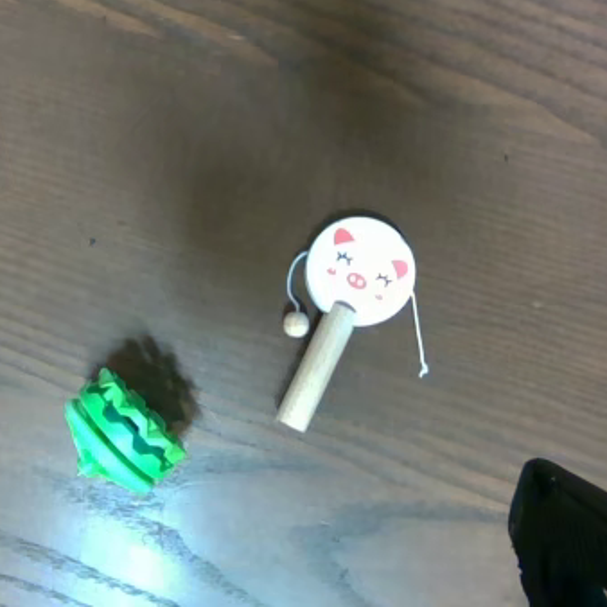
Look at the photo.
(1) For this frame, decide whether the end effector is aligned with the pig-face rattle drum at (x=358, y=264) to within 3 centimeters.
Solution: No
(2) how far ahead along the gripper direction is the pig-face rattle drum at (x=358, y=264)
Measure in cm.
Solution: About 17.4 centimeters
(3) Is the small green toy at (x=131, y=453) to the gripper's left or to its right?
Solution: Left
(4) Robot, how far forward along the gripper's axis is the small green toy at (x=131, y=453) from your fingertips? Measure in cm.
Solution: About 10.4 centimeters
